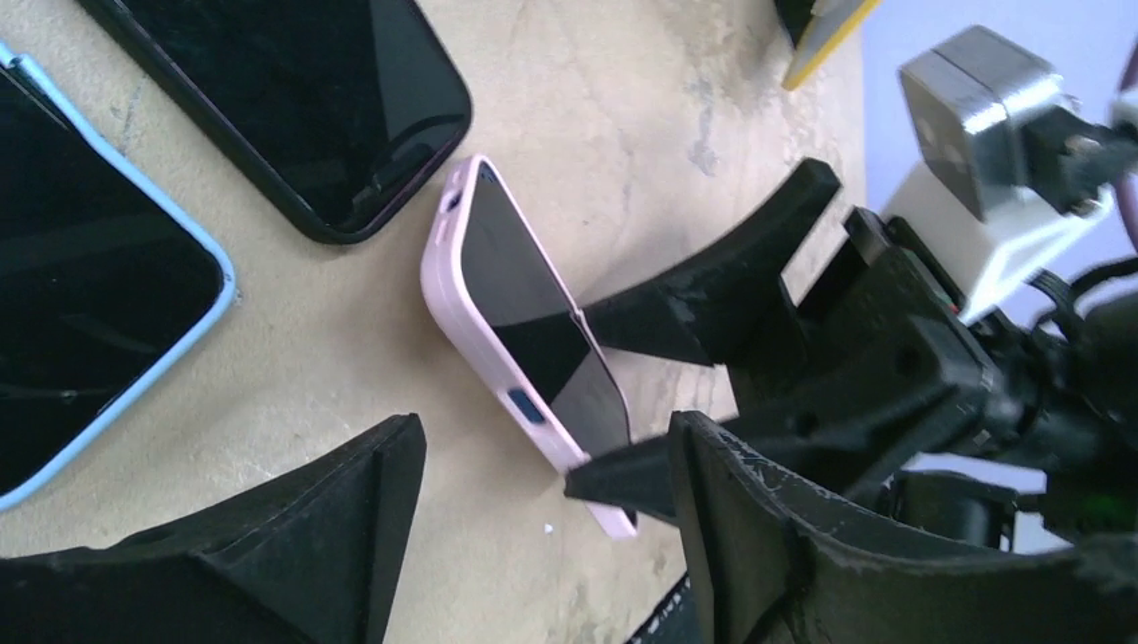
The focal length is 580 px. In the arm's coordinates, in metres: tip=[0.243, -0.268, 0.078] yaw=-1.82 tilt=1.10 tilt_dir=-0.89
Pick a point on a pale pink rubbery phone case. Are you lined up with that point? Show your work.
Pale pink rubbery phone case: at (463, 325)
Spot straight below the gripper: (394, 396)
Offset right in the picture ~ -0.013 m (measured in the arm's xy plane; from this camera angle, the point appears right of the landing spot)
Offset up in the picture ~ 0.026 m
Picture right, in the arm's axes = (cos(yaw), sin(yaw)) = (cos(-1.82), sin(-1.82)) = (-0.247, -0.969)
Picture up, in the arm's axes = (-sin(yaw), cos(yaw)) = (0.969, -0.247)
Move = offset right * picture right + offset up * picture up = -0.013 * (-0.247, -0.969) + 0.026 * (0.969, -0.247) = (0.028, 0.006) m
Target = tip + move = (0.243, -0.268) + (0.028, 0.006) = (0.271, -0.262) m
Length of the move = sqrt(0.028**2 + 0.006**2) = 0.029 m
Lined up (within 0.02 m)? 0.029 >= 0.02, so no
